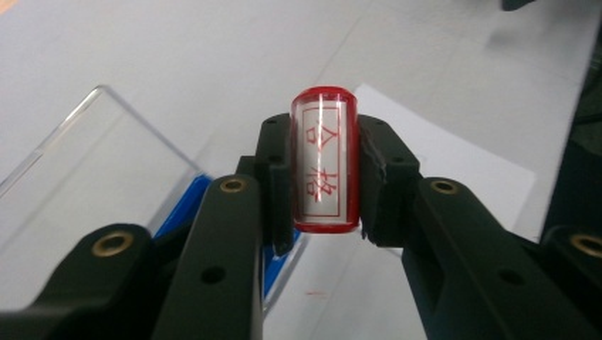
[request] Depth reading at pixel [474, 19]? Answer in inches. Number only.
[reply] 11.6
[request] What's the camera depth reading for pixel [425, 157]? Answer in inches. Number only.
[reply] 9.2
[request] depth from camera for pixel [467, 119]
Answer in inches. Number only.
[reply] 9.8
